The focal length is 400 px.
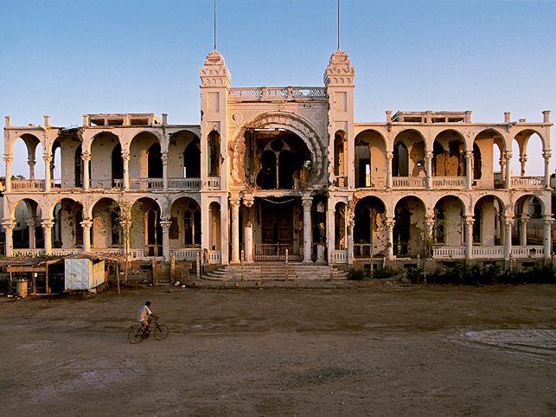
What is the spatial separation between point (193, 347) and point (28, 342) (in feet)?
17.6

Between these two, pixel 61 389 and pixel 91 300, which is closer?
pixel 61 389

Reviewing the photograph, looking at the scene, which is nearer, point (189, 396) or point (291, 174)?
point (189, 396)

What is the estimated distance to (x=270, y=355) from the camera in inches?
449

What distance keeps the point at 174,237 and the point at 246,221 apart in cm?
542

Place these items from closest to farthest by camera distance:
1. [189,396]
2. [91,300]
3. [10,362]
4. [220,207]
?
[189,396] → [10,362] → [91,300] → [220,207]

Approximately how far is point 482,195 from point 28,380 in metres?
25.0

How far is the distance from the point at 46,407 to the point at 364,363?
7.57 metres

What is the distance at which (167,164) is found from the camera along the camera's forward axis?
26218 mm

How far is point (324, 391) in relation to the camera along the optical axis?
910 cm

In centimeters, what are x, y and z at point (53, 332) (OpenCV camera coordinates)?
(-769, 424, 1360)

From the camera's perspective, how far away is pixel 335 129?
24.0 m

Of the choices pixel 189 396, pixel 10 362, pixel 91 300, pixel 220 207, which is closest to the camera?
pixel 189 396

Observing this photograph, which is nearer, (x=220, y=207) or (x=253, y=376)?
(x=253, y=376)

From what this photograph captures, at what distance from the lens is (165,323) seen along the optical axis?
48.4 feet

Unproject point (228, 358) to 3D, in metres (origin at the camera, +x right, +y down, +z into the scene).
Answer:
(-1.38, 4.18, 11.13)

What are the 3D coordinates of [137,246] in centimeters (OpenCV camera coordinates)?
(-953, 260, 2693)

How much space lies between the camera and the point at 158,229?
1080 inches

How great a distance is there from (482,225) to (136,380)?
24.8 m

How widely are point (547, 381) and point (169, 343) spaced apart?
10282mm

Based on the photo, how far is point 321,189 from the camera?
79.8 feet

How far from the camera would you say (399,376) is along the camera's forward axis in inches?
389

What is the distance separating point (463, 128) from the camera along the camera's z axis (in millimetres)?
25207
